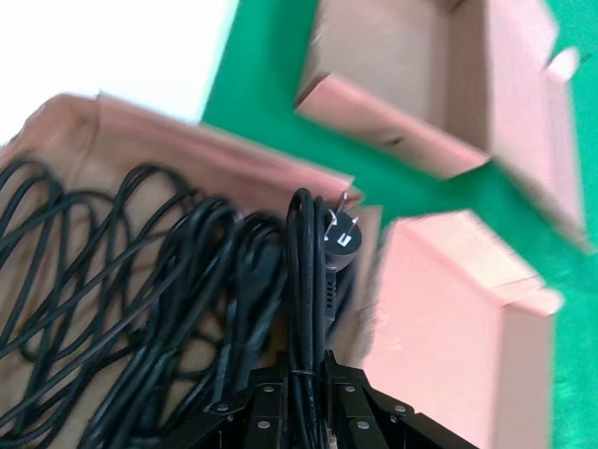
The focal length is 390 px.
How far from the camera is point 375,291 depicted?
10.91 inches

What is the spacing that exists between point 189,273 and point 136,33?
197 millimetres

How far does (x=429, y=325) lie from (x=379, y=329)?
6.2 cm

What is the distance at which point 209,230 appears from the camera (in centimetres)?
24.0

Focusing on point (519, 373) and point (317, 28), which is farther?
point (519, 373)

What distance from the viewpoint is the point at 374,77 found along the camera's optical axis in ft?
1.261

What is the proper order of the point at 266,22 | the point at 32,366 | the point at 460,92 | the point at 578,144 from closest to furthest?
the point at 32,366 < the point at 266,22 < the point at 460,92 < the point at 578,144

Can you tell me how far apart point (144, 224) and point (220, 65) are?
0.148m

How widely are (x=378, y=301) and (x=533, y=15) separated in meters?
0.447

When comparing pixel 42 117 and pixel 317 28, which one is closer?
pixel 42 117

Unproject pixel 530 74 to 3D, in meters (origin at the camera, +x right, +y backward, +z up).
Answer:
(0.296, -0.495, 0.192)

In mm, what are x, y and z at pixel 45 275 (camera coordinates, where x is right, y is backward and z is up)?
(-148, -222, -30)

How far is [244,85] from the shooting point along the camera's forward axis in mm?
320

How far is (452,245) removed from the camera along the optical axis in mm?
319

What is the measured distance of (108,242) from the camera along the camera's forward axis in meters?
0.240

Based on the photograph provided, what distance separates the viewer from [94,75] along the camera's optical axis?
0.273 m

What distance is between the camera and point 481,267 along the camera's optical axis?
33.5 centimetres
